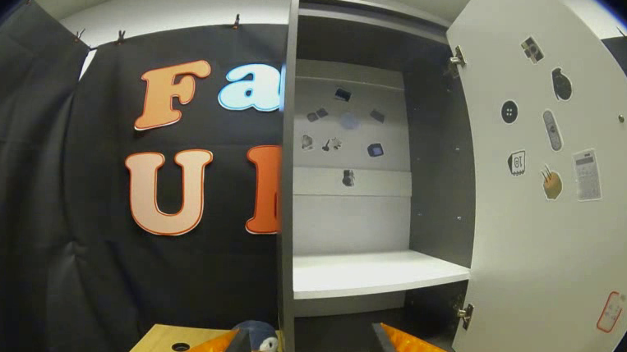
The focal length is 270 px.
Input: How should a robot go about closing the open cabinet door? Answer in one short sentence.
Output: Push the door gently near its free edge, away from the hinges, and swing it shut slowly.
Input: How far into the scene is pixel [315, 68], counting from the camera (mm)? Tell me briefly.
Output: Around 738mm.
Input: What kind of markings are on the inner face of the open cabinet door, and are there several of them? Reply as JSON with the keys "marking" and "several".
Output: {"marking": "stickers or cutout pictures of objects", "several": true}
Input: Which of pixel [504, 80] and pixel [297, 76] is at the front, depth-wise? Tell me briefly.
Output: It's pixel [504, 80].
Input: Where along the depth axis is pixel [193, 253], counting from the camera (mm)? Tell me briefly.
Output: Looks like 782mm.
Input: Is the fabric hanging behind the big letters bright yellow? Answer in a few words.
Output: No, it's black.
